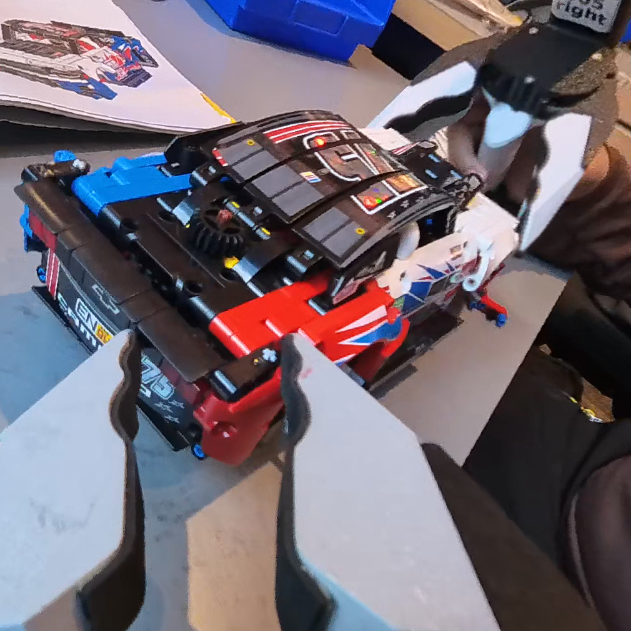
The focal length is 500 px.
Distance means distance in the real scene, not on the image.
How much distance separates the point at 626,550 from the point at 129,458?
0.436 metres

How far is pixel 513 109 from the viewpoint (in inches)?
15.88

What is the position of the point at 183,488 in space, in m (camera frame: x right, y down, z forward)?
(-0.051, 0.067, 0.177)

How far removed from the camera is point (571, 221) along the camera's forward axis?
49.0cm

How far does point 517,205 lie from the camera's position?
464 mm

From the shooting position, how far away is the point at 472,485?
8.8 cm

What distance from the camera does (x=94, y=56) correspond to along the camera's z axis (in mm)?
384

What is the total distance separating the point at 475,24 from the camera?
2.626 feet

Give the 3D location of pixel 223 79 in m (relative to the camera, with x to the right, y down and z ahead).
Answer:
(-0.090, -0.207, 0.480)

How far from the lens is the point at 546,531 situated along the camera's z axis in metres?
0.442

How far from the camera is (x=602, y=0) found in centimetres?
37.1

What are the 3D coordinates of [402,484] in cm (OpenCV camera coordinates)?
(1.3, 2.9, 8.6)

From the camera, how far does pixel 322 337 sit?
0.548ft
